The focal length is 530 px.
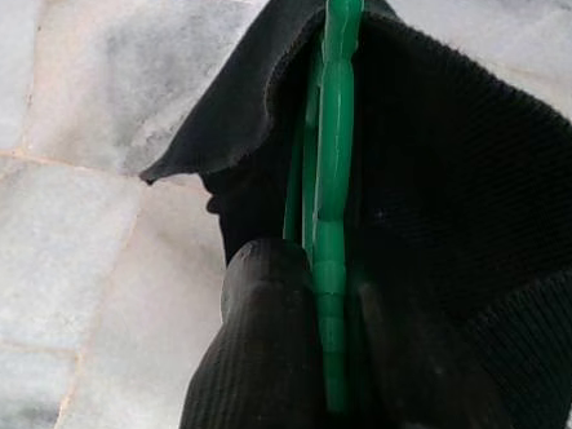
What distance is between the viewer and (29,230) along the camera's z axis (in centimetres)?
64.8

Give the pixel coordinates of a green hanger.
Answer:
(332,191)

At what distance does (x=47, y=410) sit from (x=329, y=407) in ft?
2.173

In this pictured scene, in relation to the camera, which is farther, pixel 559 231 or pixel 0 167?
pixel 0 167

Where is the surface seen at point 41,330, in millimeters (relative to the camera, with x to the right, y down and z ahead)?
(-301, 143, 635)

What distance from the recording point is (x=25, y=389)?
0.623 meters

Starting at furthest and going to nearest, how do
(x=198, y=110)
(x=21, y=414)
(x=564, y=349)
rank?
1. (x=21, y=414)
2. (x=198, y=110)
3. (x=564, y=349)

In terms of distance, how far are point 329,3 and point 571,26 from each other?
0.710 meters

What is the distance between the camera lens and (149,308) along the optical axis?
2.085ft

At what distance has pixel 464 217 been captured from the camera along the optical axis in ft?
0.294

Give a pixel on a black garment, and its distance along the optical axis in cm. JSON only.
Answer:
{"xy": [475, 255], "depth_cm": 8.7}

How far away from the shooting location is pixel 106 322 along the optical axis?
635 millimetres

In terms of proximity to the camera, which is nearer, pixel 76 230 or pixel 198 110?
pixel 198 110

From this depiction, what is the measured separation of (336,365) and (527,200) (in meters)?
0.040

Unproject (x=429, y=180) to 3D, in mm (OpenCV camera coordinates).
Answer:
(26, -6, 94)

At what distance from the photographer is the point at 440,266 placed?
9.1 centimetres

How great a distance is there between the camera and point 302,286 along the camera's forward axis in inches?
2.84

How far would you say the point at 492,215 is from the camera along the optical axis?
0.085m

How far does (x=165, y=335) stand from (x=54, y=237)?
18.6cm
